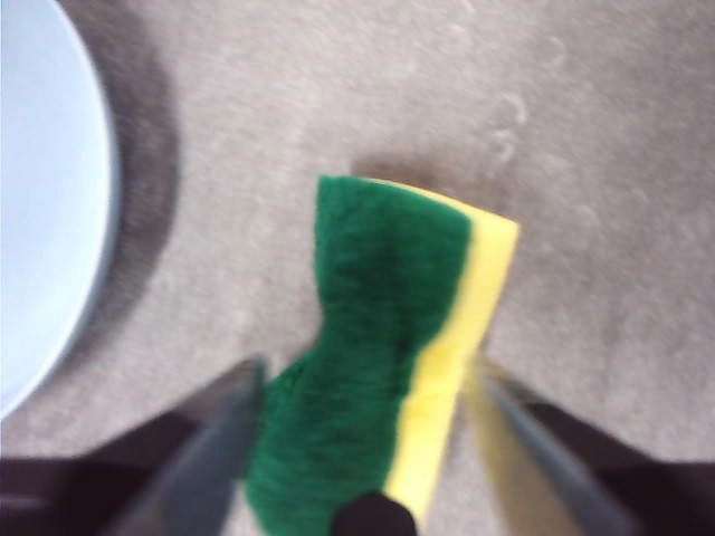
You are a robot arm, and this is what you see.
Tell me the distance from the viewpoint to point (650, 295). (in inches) 6.3 in
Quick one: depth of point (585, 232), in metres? 0.164 m
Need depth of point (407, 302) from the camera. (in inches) 6.0 in
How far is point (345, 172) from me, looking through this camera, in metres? 0.177 m
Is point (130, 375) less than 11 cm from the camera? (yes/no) No
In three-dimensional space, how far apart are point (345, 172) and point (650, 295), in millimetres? 108 mm
